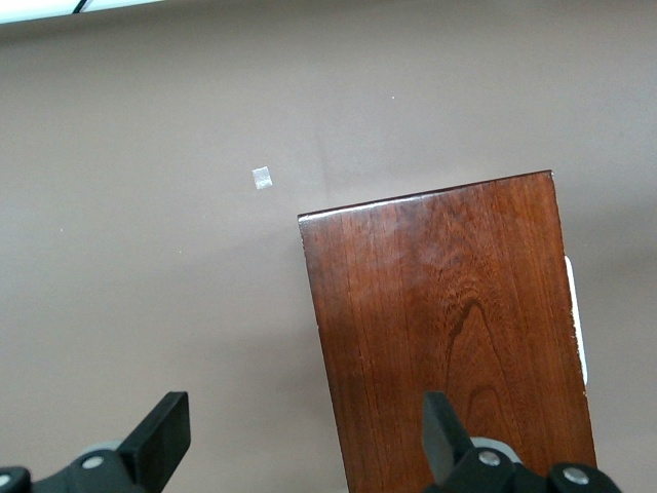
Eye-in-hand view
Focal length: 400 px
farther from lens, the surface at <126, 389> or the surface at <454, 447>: surface at <126, 389>
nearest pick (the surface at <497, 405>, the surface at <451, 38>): surface at <497, 405>
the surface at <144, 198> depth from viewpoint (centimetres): 59.9
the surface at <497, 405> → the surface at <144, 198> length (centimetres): 54.7
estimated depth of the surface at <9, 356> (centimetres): 61.0
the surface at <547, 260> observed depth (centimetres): 39.3
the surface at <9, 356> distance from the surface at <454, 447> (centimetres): 73.7
